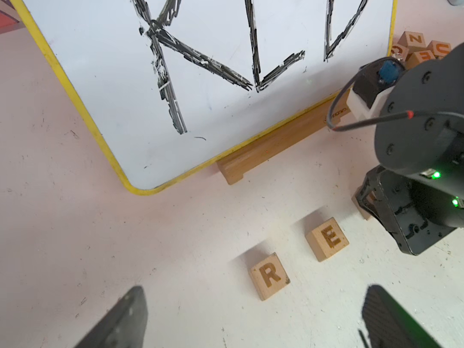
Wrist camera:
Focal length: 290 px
Query: From the tips of the fingers, how far is it to the block at column 269, row 277?
(A) 10 cm
(B) 20 cm
Result: B
Query: Tell me how far into the scene the wooden stand at column 306, row 123 sits, measured from the camera.
(A) 34 cm
(B) 21 cm
(C) 13 cm
(D) 56 cm
Result: A
Query: Would the tool's pointing direction hit within 4.8 cm of the wooden stand at column 306, row 123?
(A) Yes
(B) No
Result: B
